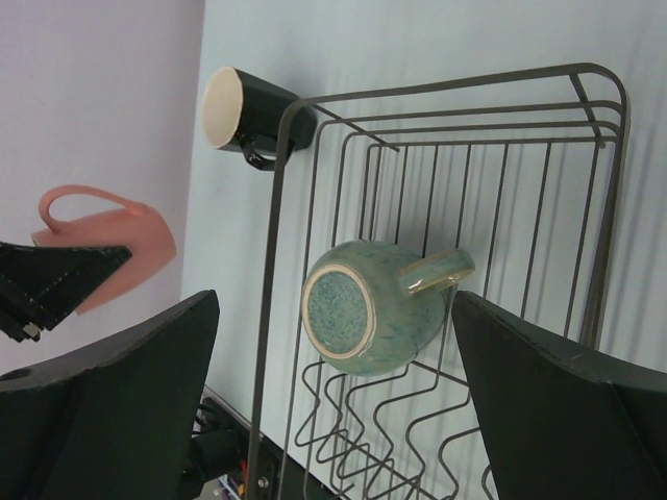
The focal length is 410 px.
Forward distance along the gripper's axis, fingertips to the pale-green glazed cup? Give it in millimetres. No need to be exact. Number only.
66

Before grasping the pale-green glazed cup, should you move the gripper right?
yes

